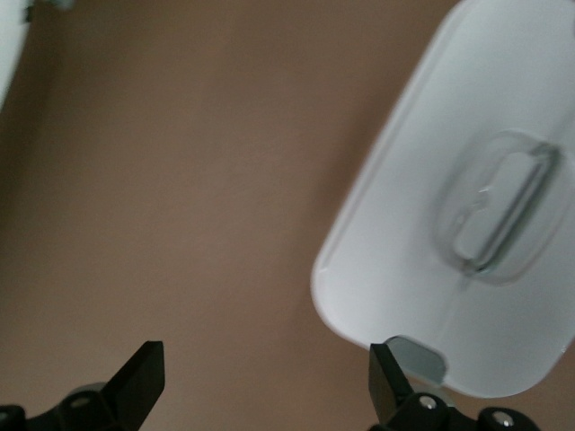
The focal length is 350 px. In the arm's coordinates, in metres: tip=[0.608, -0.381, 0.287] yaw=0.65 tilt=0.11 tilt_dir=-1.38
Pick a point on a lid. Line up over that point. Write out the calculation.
Lid: pixel (447, 253)
Going straight down, the gripper lands at: (293, 226)
Error right in the image ~ 0.141 m
Error up in the image ~ 0.004 m
Image right, in the arm's axes = (cos(yaw), sin(yaw)) = (cos(0.65), sin(0.65)) = (0.796, 0.605)
Image up, in the arm's axes = (-sin(yaw), cos(yaw)) = (-0.605, 0.796)
Move = error right * image right + error up * image up = 0.141 * (0.796, 0.605) + 0.004 * (-0.605, 0.796) = (0.110, 0.088) m
New position = tip + move = (0.608, -0.381) + (0.110, 0.088) = (0.718, -0.293) m
Length of the move = sqrt(0.110**2 + 0.088**2) = 0.141 m
Lined up before moving (within 0.02 m)? 0.141 >= 0.02, so no
